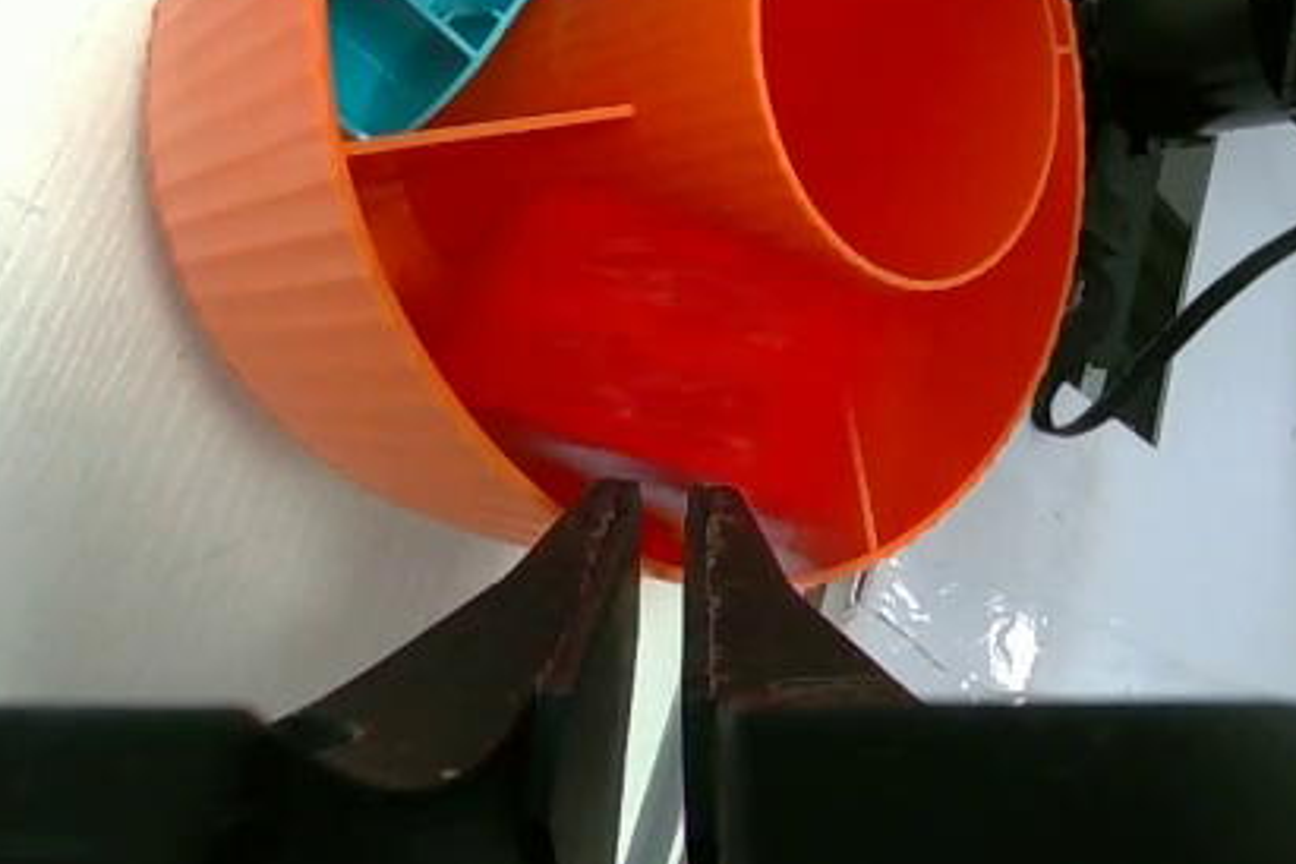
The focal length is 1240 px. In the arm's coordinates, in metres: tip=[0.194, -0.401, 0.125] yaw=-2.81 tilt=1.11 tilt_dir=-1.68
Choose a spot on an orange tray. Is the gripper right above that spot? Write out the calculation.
Orange tray: at (323, 247)
Where the gripper would land: (303, 483)
Offset right in the image ≈ -0.033 m
Offset up in the image ≈ 0.030 m
Image right, in the arm's axes = (cos(yaw), sin(yaw)) = (cos(-2.81), sin(-2.81)) = (-0.946, -0.326)
Image up, in the arm's axes = (-sin(yaw), cos(yaw)) = (0.326, -0.946)
Move = offset right × image right + offset up × image up = -0.033 × (-0.946, -0.326) + 0.030 × (0.326, -0.946) = (0.041, -0.018) m
New position = tip + move = (0.194, -0.401) + (0.041, -0.018) = (0.235, -0.419) m
Distance to move = √(0.041² + (-0.018)²) = 0.045 m
Lined up (within 0.02 m)? 0.045 ≥ 0.02, so no
